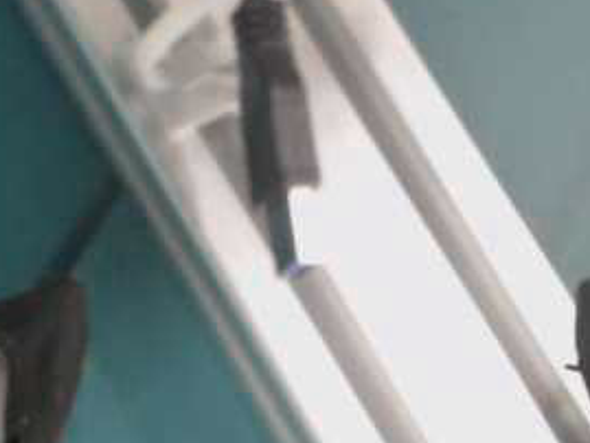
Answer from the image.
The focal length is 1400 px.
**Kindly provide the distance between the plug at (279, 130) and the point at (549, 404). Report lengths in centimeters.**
7.5

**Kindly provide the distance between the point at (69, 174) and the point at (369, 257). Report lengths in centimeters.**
6.5

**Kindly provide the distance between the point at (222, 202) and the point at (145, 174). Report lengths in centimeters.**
2.0

